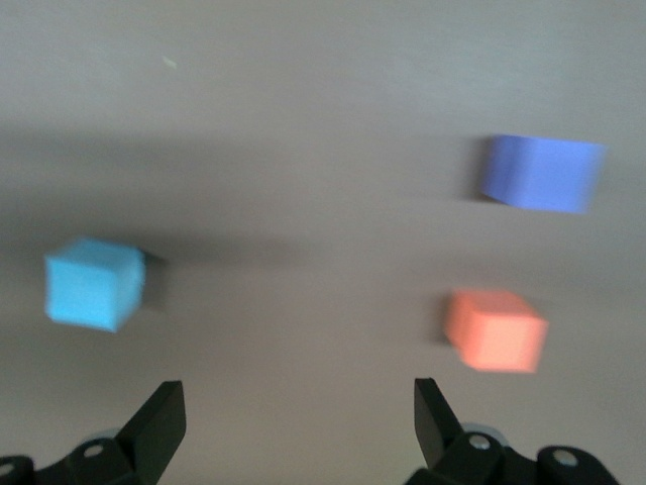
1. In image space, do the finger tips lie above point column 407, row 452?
yes
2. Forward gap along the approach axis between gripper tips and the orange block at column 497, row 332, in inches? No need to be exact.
8
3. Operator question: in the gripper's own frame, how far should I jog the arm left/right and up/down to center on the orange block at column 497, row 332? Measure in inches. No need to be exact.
7 to the right, 2 down
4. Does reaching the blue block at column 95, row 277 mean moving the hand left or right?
left
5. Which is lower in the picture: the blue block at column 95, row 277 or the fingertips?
the fingertips
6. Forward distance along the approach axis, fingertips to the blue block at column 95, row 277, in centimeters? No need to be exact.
20
